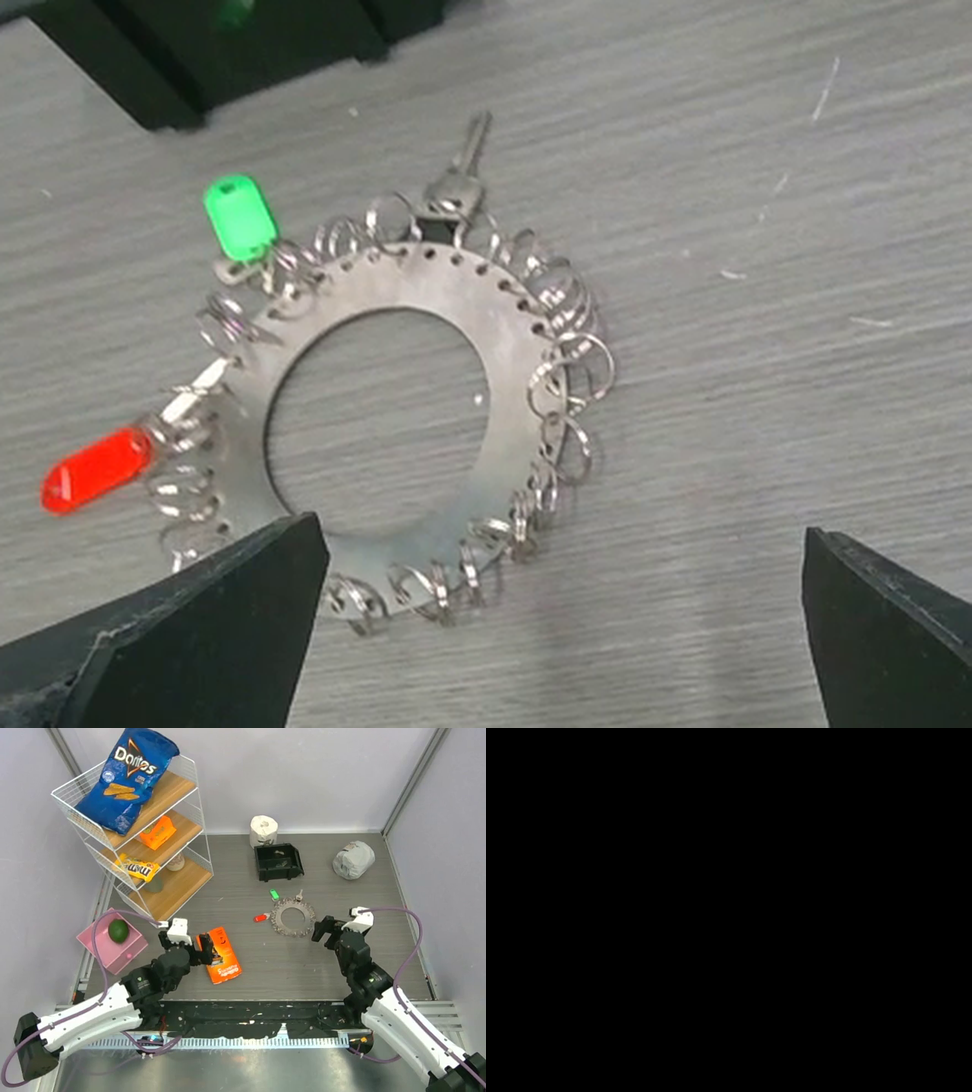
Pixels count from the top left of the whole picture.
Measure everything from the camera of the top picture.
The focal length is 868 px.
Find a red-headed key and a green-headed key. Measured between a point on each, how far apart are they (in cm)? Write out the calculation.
Red-headed key: at (96, 471), depth ≈ 32.2 cm
Green-headed key: at (242, 215), depth ≈ 34.7 cm
Offset in the image plane ≈ 11.2 cm
Depth offset = 34.7 − 32.2 = 2.5 cm
Distance = √(offset in the image plane² + depth offset²) = √(11.2² + 2.5²) = 11.5 cm
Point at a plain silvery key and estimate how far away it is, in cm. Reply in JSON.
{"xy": [456, 198], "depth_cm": 32.7}
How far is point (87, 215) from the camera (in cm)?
37.8
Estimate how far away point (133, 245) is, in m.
0.363
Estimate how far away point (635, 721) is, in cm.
24.5
